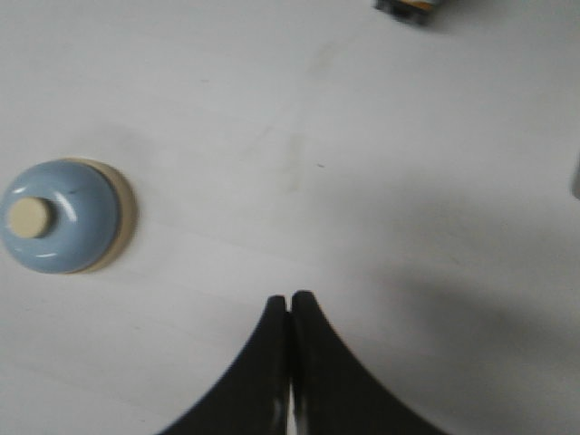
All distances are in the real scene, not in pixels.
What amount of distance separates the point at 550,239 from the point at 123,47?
25.2 centimetres

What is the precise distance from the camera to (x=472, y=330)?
237 millimetres

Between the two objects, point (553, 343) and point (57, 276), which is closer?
point (553, 343)

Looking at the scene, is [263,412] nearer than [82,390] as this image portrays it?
Yes

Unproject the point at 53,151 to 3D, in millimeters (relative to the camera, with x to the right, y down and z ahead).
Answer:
(-134, -31, 257)

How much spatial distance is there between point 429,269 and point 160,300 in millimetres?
149

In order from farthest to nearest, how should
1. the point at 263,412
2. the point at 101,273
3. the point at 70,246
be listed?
the point at 101,273 → the point at 70,246 → the point at 263,412

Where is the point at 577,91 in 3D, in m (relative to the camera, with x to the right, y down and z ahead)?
(0.150, -0.060, 0.232)

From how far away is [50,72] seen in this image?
0.257 metres

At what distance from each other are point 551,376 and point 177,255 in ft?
0.686

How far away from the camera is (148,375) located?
253 mm

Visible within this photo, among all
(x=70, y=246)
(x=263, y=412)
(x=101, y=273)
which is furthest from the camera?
(x=101, y=273)

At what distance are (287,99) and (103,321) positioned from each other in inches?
6.40

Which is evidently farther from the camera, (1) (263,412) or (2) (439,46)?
(2) (439,46)

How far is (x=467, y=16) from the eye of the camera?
0.776ft

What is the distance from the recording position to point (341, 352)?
84 millimetres

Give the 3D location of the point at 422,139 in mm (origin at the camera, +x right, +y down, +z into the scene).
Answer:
(72, -36, 239)

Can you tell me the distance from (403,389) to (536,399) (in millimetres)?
68

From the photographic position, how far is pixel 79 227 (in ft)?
0.744

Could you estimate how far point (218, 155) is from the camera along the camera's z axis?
249 mm

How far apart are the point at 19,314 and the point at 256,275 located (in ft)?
0.458

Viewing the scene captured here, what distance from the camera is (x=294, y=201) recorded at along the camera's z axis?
24.5 centimetres

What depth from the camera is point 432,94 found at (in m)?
0.238
